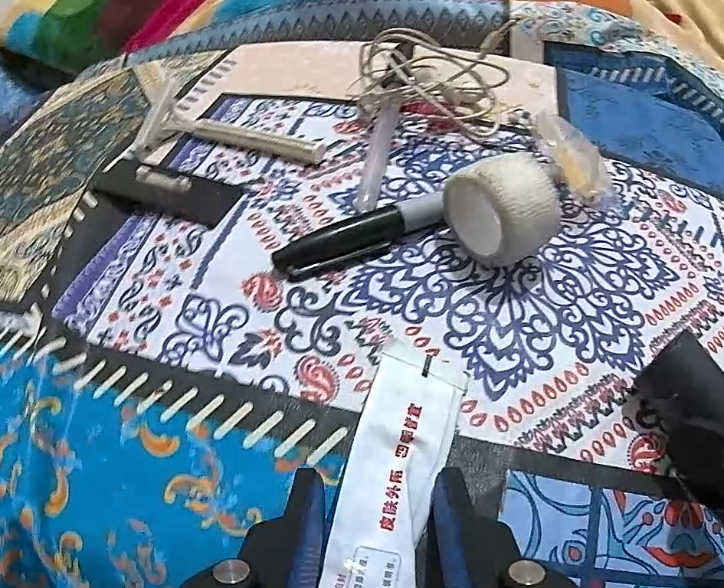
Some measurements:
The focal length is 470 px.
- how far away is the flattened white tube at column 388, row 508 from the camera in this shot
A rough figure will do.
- ~106 millimeters
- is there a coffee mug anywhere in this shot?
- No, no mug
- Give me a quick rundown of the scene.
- Small items are spread over a colorful patterned fabric, including a black marker, a roll of off-white wrap, a tangled cable and a pale razor. Two gripper jaws are at the bottom edge, with a white packet with red print between them.
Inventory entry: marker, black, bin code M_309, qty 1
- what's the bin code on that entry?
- M_309
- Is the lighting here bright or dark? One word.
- Bright
